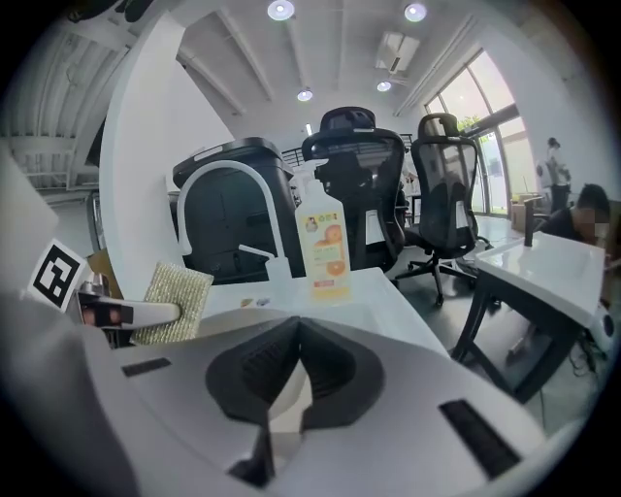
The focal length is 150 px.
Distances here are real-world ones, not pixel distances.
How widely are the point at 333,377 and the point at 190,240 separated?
2.468ft

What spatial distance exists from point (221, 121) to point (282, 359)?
3.423 metres

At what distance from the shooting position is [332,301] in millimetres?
313

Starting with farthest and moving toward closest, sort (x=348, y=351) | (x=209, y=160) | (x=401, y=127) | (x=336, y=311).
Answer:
(x=401, y=127) → (x=209, y=160) → (x=336, y=311) → (x=348, y=351)

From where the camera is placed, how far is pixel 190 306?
0.524 feet

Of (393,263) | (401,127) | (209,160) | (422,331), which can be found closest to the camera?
(422,331)

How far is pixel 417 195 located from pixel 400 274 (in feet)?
6.559

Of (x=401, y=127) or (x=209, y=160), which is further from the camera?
(x=401, y=127)

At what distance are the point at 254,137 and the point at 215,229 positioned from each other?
1.327ft

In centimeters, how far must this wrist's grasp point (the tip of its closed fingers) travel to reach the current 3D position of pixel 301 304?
24.6

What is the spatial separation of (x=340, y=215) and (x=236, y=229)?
1.481 feet

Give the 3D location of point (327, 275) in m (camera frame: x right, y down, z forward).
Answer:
(0.049, 0.058, 0.300)

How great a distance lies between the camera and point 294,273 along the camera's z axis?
2.062ft

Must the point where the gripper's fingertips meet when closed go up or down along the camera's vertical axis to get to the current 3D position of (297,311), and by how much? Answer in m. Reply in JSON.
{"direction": "down", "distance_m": 0.094}

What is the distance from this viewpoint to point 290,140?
4.824 meters

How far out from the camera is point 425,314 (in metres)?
0.746

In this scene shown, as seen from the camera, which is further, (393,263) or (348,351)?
(393,263)

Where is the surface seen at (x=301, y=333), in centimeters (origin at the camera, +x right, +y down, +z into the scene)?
(-0.2, 6.2, 9.7)

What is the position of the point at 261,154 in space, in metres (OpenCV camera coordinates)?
(-0.175, -0.384, 0.536)

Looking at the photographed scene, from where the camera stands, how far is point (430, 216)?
72.5cm

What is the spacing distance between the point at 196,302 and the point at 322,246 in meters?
0.232

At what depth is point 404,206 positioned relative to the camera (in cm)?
92.7

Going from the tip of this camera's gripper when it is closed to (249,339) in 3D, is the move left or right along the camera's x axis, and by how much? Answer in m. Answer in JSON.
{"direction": "left", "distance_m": 0.022}

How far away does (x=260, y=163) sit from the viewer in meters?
0.543

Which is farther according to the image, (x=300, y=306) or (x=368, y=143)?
(x=368, y=143)

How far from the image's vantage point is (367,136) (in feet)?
1.710

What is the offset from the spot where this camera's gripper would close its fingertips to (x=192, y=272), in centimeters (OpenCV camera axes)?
(-15.0, -1.8, 7.0)
